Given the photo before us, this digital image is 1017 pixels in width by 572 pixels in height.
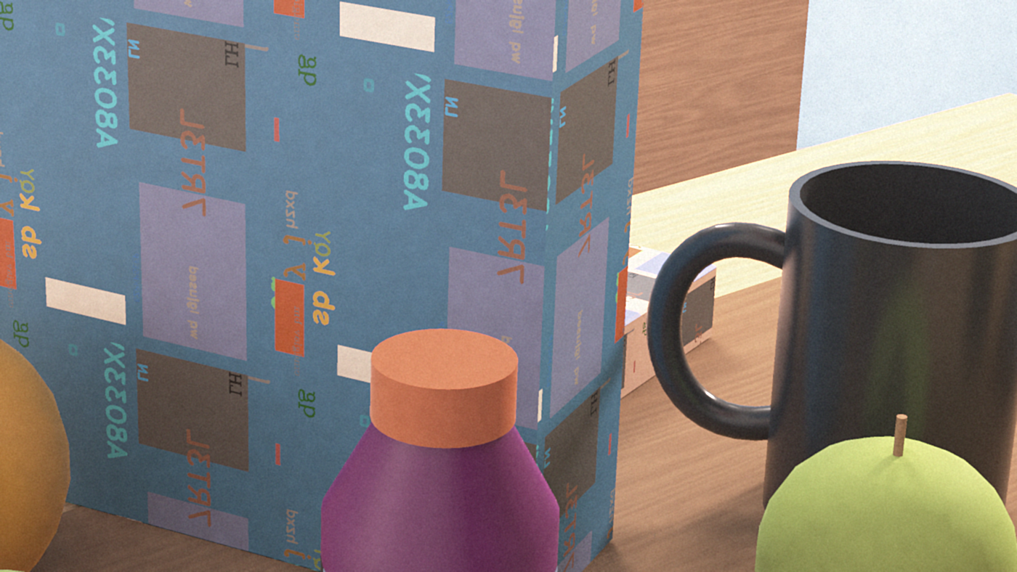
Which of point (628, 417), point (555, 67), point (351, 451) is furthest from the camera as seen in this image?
point (628, 417)

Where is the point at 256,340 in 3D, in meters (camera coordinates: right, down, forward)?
(-0.065, 0.014, 0.603)

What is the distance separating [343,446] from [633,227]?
287mm

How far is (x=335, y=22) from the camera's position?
22.08 inches

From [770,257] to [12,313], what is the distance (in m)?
0.207

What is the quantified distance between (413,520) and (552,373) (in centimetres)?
11.5

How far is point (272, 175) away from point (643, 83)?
2.809 m

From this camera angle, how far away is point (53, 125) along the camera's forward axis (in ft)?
1.998

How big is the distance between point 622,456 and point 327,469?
0.380ft

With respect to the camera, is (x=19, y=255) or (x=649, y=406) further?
(x=649, y=406)

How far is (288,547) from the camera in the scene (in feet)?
2.040

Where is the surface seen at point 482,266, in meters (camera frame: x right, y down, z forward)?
(-0.006, -0.005, 0.566)

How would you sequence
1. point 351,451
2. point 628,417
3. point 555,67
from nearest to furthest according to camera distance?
point 555,67 → point 351,451 → point 628,417

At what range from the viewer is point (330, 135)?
57.2cm

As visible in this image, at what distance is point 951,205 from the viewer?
0.659 meters

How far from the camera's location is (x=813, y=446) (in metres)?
0.632

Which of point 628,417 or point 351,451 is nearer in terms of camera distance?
point 351,451

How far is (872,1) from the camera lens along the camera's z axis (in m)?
3.773

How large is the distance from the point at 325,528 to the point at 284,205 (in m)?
0.125

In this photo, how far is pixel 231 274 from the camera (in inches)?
23.62

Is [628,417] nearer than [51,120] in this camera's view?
No

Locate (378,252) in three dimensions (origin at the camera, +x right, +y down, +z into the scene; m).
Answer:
(-0.032, -0.008, 0.578)

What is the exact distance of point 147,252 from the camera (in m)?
0.609
